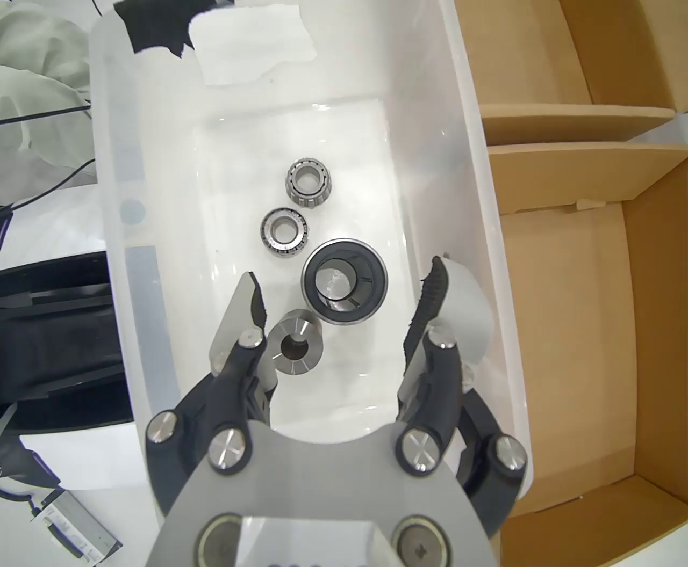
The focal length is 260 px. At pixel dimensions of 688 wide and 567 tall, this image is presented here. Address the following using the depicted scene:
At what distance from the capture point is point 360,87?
209 millimetres

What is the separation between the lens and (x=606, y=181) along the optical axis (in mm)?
197

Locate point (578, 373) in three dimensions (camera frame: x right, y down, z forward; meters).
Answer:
(0.228, 0.091, 0.226)

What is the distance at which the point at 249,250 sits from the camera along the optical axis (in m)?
0.22

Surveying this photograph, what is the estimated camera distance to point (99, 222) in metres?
0.43

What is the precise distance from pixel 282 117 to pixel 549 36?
278mm

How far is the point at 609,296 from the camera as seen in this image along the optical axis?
8.92 inches

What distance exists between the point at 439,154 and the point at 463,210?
4.1 cm

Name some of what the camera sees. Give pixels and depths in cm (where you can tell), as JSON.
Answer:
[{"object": "plain steel bushing", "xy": [294, 349], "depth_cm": 17.2}, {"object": "clear plastic bin", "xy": [484, 226]}, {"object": "large dark-rimmed bearing ring", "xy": [345, 288]}]

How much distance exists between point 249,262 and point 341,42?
173mm

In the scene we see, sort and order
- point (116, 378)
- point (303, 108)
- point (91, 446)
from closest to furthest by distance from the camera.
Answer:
point (303, 108), point (91, 446), point (116, 378)

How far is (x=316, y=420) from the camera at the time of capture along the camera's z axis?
22.0 cm

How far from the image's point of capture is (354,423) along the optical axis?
22.2cm

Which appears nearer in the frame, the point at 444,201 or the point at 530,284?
the point at 444,201

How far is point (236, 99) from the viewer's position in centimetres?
20.2

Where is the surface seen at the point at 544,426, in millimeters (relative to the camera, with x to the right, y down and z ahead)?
(196, 140, 226)

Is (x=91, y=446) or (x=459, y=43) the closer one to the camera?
(x=459, y=43)

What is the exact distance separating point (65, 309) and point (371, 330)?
595 mm
